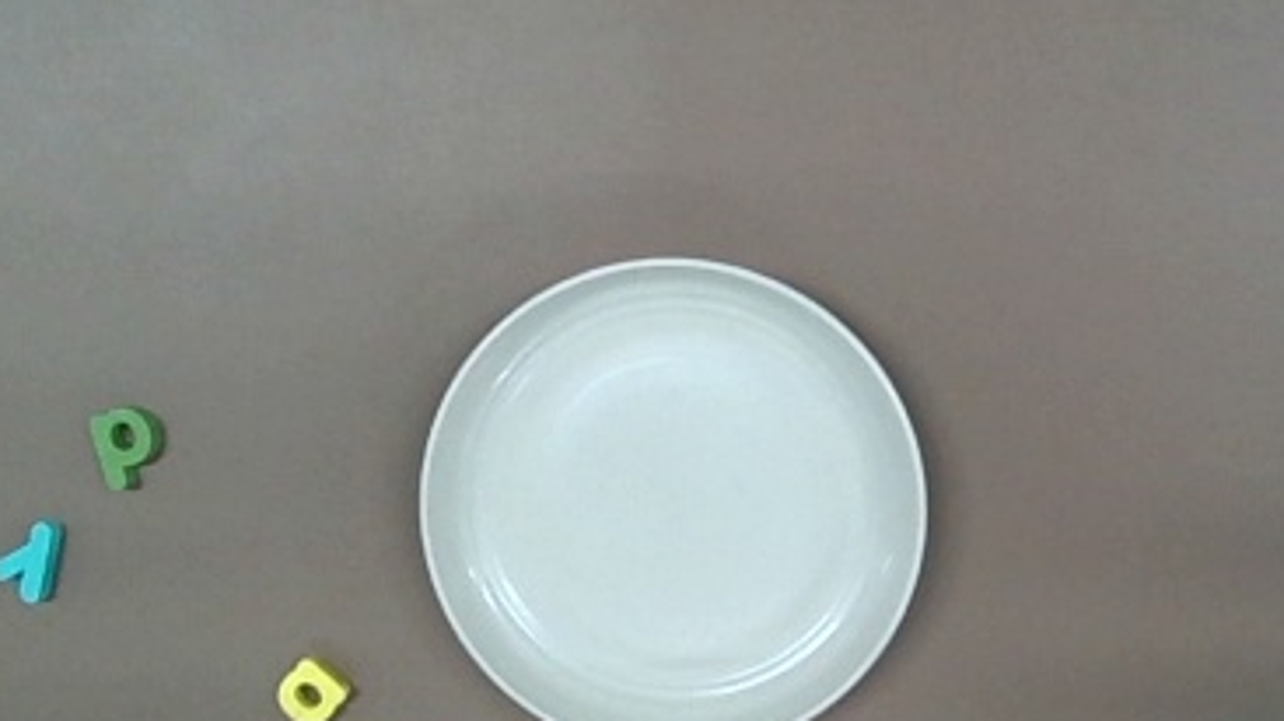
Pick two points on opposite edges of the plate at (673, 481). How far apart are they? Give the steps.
True span ≈ 19.8 cm
Edges: (421, 507), (925, 507)
Span in the image = 925 - 421 = 504 px
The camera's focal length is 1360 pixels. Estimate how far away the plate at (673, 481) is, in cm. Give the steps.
Depth = focal length × true span / span in the image = 1360 × 19.8 / 504 = 53.4 cm
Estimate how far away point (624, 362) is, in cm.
54.3
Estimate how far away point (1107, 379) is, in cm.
54.3
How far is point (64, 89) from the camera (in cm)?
54.7
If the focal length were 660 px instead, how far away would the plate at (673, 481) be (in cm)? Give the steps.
Depth = focal length × true span / span in the image = 660 × 19.8 / 504 = 25.9 cm
